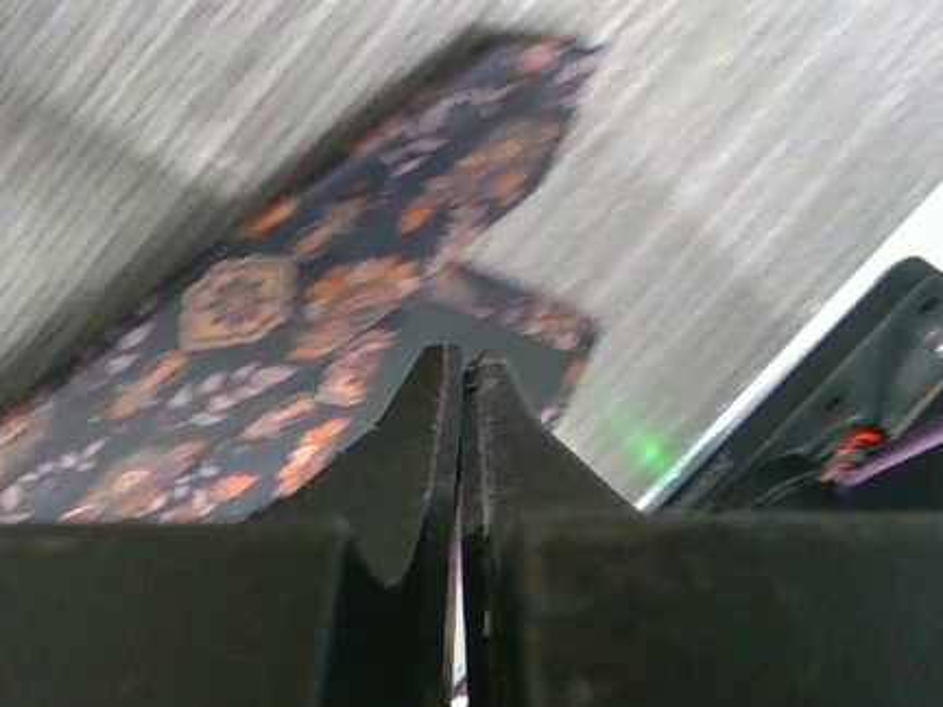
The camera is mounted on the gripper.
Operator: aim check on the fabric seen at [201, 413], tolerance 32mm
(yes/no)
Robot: No.
